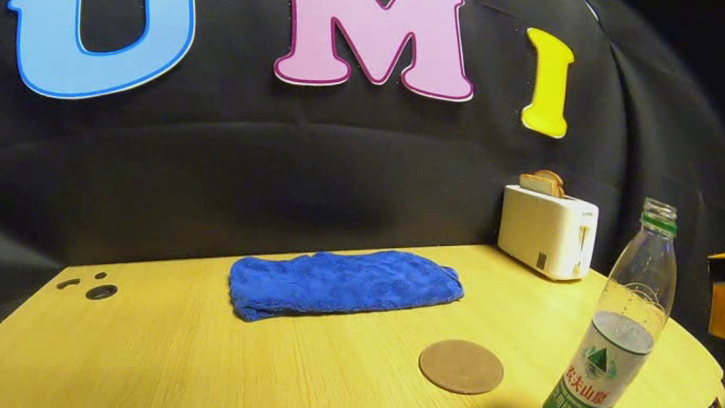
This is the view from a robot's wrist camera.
Of the worktop @ 151,357 and the blue cloth @ 343,282, the one in front from the camera's view is the worktop.
The depth of the spot at pixel 382,99 is 56.4 cm.
Of the spot at pixel 425,233 and the spot at pixel 43,176, the shallower in depth is the spot at pixel 43,176.
